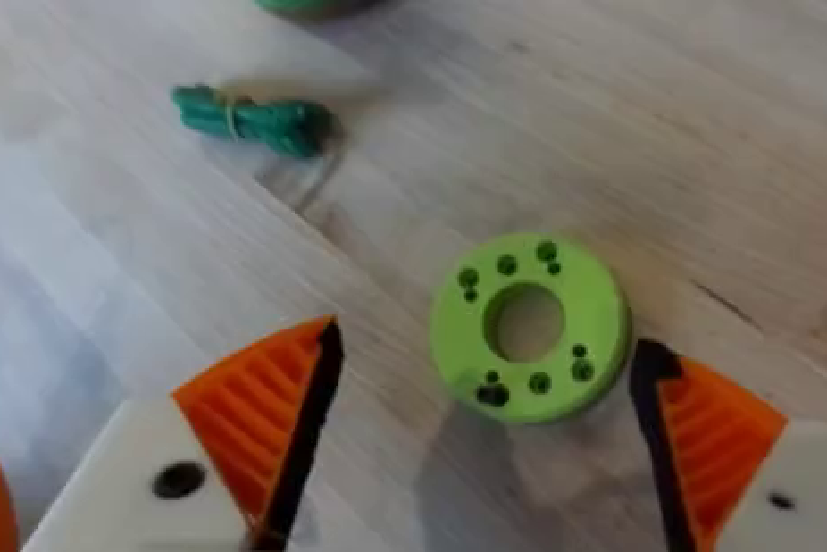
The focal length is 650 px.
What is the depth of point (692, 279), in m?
0.292
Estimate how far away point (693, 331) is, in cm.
28.7
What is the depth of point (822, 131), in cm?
29.2
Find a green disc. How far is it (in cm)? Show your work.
Location: (524, 392)
Opposite edges: (431, 328), (627, 328)
Size in the image = 627 - 431 = 196 px
Actual size ≈ 8.8 cm
Distance = focal length · actual size / size in the image = 650 · 8.8 / 196 = 29.2 cm
